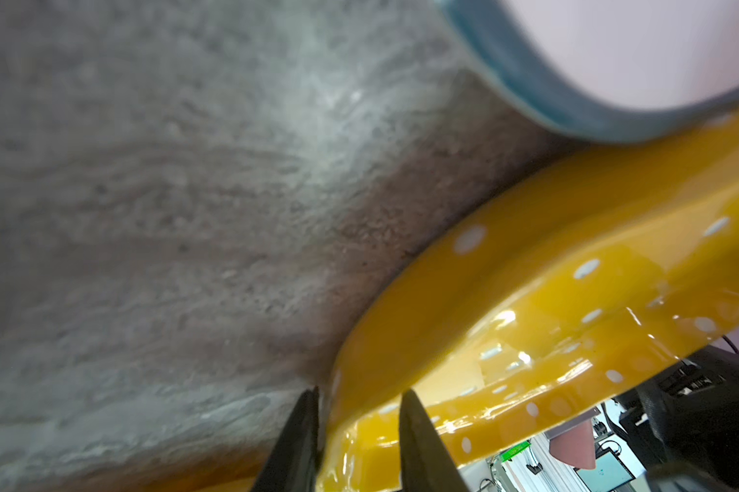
How far do I shift left or right to line up with the yellow plate at column 479, row 307?
right 2.4 centimeters
Quick one: in the hand's frame, is the yellow plate at column 479, row 307 up or down from the tool line, and how far?
up 4.4 centimeters
